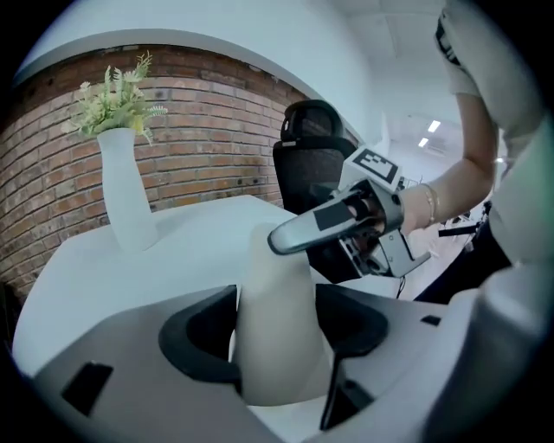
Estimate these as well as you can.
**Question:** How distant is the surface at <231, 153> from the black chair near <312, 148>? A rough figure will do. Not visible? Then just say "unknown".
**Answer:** 42 centimetres

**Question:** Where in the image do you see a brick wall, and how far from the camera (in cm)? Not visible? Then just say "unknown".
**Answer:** <200, 148>, 50 centimetres

